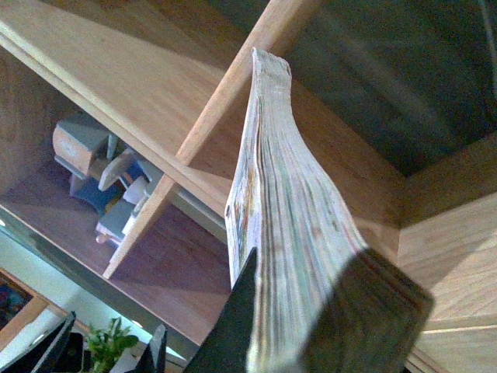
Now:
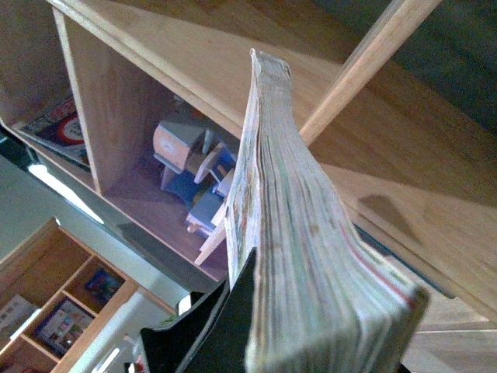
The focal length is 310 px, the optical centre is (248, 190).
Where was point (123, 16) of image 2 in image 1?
out of view
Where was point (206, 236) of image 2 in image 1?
[116, 247]
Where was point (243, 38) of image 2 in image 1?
[143, 42]
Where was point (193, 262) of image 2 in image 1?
[102, 275]
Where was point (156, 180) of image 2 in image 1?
[63, 186]
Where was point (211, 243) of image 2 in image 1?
[119, 255]
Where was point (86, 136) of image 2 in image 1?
out of view
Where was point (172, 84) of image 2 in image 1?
[55, 80]
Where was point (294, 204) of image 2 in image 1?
moved
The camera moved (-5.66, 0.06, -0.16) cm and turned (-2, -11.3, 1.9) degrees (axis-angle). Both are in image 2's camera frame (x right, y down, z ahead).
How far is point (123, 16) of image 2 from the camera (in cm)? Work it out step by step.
Same point in image 1: out of view, so can't triangulate
Depth: about 36.9 cm
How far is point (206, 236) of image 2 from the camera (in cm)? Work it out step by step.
Same point in image 1: (116, 247)
Lens distortion: small
With the camera's turn undone = (116, 247) rotated by (2, 11.3, -1.9) degrees = (186, 236)
Parallax in x = 186 - 206 = -20 px
Pixels from centre = 186 - 248 = -62 px
Depth = (focal length * move right - pixels from centre * move ahead) / parallax = (310 * (-5.66) - (-62) * (-0.16)) / (-20) = (-1754.6 - 9.92) / (-20) = -1764.52 / (-20) = 88.2 cm
